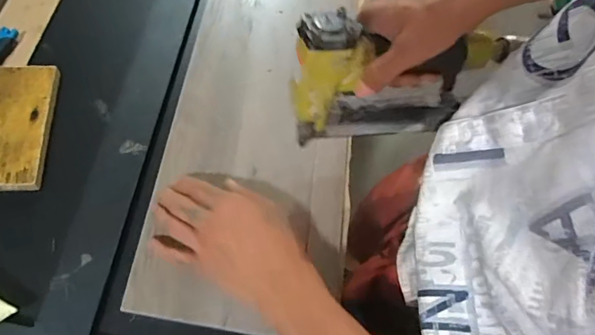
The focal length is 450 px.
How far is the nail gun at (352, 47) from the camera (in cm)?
41.6
